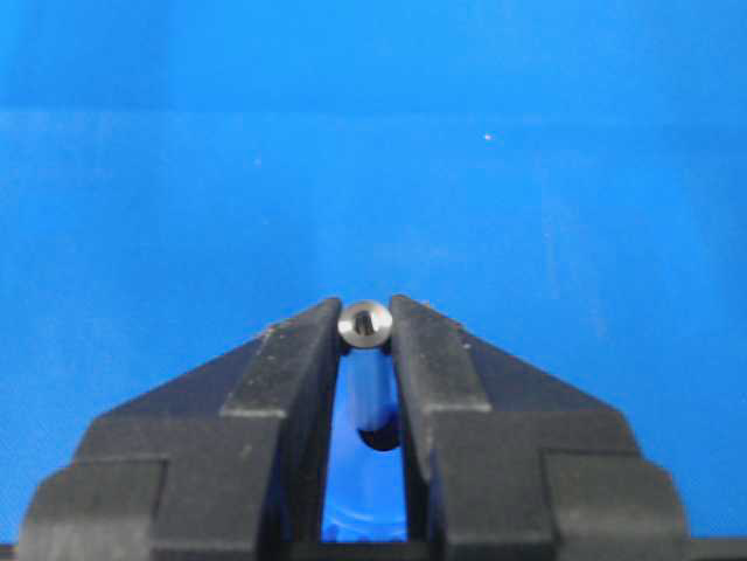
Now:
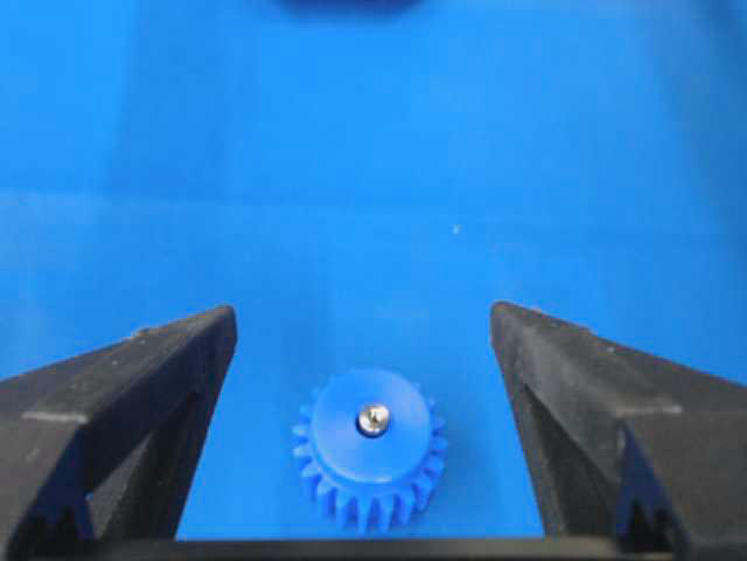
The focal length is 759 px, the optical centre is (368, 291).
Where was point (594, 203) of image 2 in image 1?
[666, 90]
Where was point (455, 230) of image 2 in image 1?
[479, 133]
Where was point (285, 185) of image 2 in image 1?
[244, 80]
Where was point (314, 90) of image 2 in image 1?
out of view
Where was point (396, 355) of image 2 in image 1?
hidden
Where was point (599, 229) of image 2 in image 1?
[674, 124]
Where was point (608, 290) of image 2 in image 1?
[693, 207]
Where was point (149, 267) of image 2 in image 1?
[58, 200]
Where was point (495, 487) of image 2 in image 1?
hidden
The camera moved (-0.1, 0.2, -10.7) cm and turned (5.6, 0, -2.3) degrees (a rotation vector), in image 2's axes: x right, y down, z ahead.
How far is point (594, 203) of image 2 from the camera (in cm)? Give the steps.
Same point in image 1: (666, 90)
Lens distortion: small
Corrected for the turn = (666, 90) rotated by (-5.6, 0, 2.3) degrees = (666, 179)
Parallax in x = 666 - 594 = 72 px
Pixels from centre = 666 - 368 = 298 px
Depth = (focal length × move right - pixels from centre × move ahead) / parallax = (759 × (-0.1) - 298 × (-10.7)) / 72 = (-75.9 - (-3188.6)) / 72 = 3112.7 / 72 = 43.2 cm
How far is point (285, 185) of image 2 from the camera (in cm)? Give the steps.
Same point in image 1: (244, 80)
Lens distortion: small
Corrected for the turn = (244, 80) rotated by (-5.6, 0, 2.3) degrees = (254, 153)
Parallax in y = 153 - 185 = -32 px
Pixels from centre = 153 - 291 = -138 px
Depth = (focal length × move down - pixels from centre × move ahead) / parallax = (759 × 0.2 - (-138) × (-10.7)) / (-32) = (151.8 - 1476.6) / (-32) = -1324.8 / (-32) = 41.4 cm
